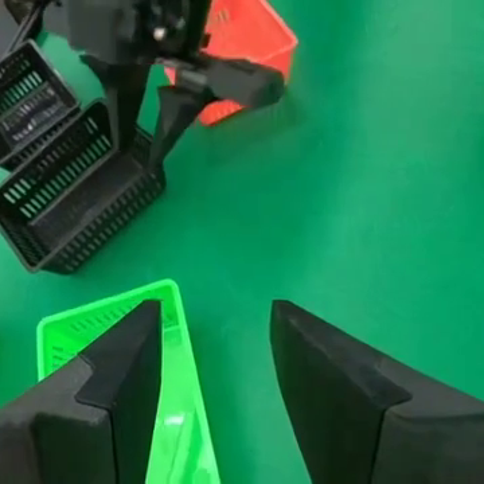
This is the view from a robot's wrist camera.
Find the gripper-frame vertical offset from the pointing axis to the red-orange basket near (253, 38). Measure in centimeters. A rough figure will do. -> Move 11 cm up.
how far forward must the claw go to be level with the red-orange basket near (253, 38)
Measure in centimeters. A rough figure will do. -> Roughly 41 cm.
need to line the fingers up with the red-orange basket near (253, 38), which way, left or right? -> Right.
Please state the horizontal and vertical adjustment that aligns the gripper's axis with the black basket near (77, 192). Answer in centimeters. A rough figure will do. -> The gripper should go 12 cm left and 5 cm down.
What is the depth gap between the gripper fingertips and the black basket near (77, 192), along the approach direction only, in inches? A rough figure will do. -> About 14 in, forward only.
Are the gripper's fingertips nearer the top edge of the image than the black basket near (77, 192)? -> No.
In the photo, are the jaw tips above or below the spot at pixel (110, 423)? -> The jaw tips appear above the spot at pixel (110, 423) in the photo.
